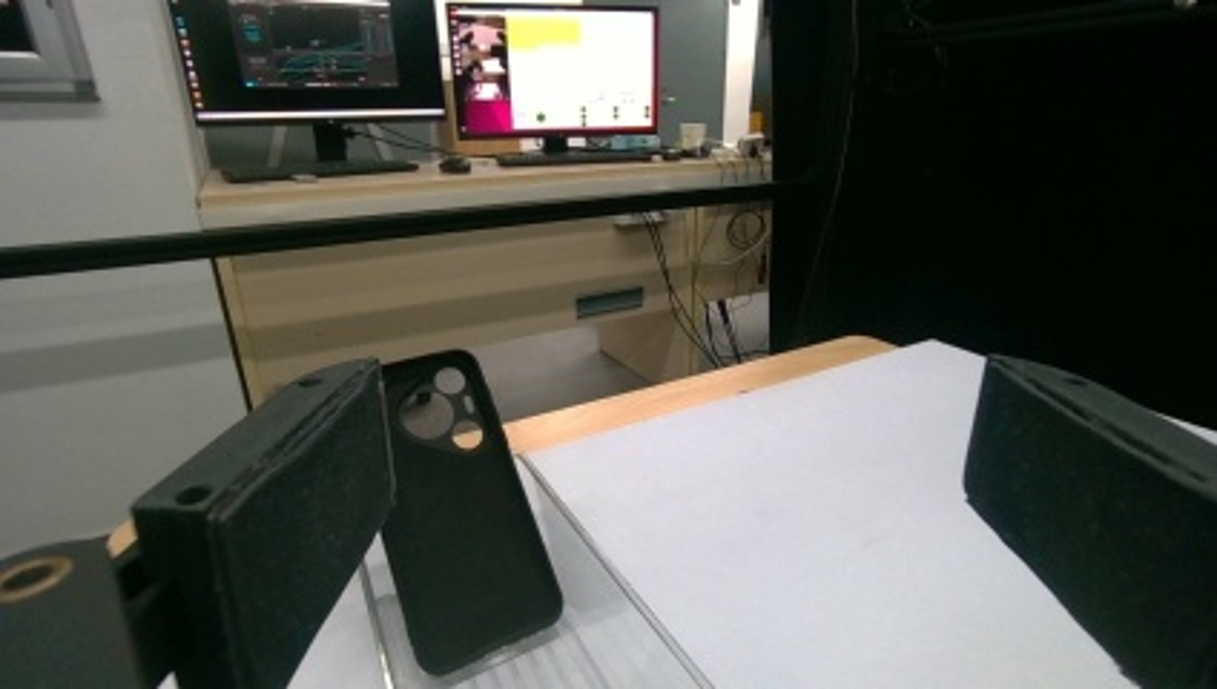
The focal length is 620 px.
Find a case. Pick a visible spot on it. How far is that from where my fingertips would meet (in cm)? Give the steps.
Where the fingertips would meet: pixel (667, 379), depth ≈ 11.2 cm
Case: pixel (469, 518), depth ≈ 33.6 cm
Forward = object depth - fingertip depth = 33.6 - 11.2 = 22.4 cm
Right of the fingertips ≈ -8.6 cm
Down from the fingertips ≈ 8.9 cm
Total distance = sqrt(forward^2 + right^2 + down^2) = sqrt(22.4^2 + (-8.6)^2 + 8.9^2) = 25.6 cm
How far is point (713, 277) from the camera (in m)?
1.874
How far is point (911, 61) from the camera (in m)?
1.463
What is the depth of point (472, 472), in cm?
34.9
